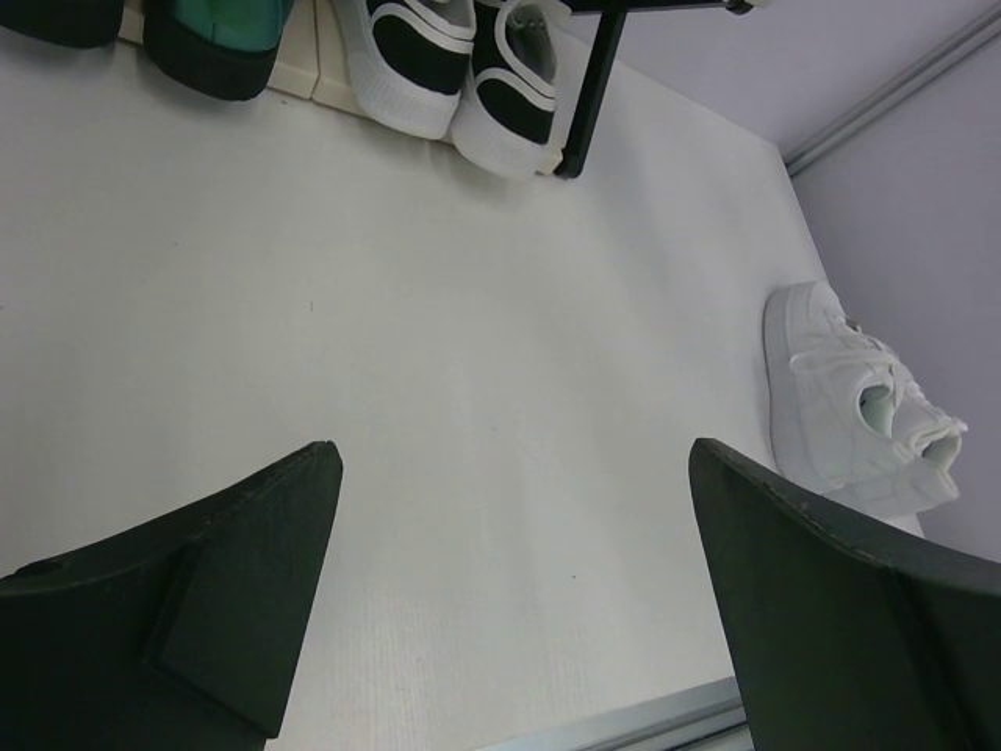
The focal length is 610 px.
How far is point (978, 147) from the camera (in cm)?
79.5
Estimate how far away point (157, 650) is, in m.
0.075
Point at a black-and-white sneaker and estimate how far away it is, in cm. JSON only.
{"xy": [409, 47], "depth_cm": 40.7}
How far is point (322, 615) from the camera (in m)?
0.330
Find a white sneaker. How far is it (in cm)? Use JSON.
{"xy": [923, 485], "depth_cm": 57.1}
